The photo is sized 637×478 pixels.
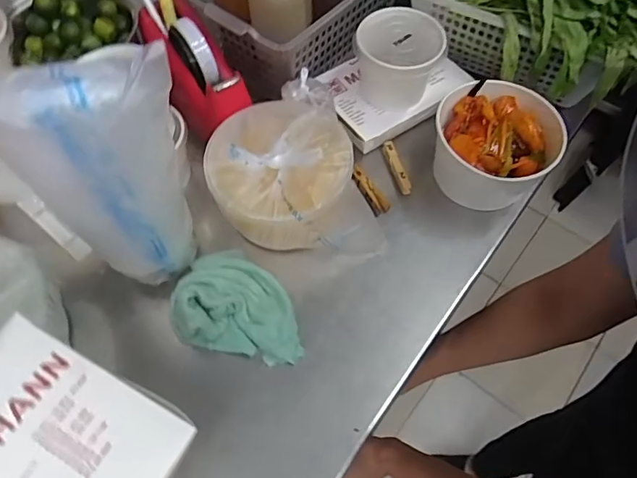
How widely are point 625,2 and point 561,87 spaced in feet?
0.372

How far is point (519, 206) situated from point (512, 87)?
0.441 feet

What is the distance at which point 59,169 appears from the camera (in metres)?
0.355

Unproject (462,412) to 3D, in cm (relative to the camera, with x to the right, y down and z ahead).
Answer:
(38.5, 46.5, 131.6)

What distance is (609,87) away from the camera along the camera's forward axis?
0.557 meters

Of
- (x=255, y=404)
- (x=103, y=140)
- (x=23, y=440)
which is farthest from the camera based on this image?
(x=255, y=404)

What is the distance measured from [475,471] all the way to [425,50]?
3.050 feet

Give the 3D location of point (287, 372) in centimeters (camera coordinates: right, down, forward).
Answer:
(-3.1, 13.0, 47.8)

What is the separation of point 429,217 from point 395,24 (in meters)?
0.219

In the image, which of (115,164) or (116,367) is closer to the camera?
(115,164)

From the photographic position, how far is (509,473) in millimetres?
1040

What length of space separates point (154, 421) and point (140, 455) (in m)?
0.020

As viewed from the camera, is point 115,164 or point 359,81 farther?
point 359,81

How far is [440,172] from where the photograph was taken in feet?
1.838

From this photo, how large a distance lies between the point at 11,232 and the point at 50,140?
1.067 feet

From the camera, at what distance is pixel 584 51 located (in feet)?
1.737

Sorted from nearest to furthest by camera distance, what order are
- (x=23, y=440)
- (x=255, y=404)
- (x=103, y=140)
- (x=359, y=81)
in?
(x=23, y=440), (x=103, y=140), (x=255, y=404), (x=359, y=81)

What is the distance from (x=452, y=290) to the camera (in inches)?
20.37

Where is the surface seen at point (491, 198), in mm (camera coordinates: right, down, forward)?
(196, -46, 557)

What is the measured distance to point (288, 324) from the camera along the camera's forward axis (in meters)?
0.489

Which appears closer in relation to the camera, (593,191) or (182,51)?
(182,51)

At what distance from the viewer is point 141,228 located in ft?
1.397

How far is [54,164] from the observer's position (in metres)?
0.351
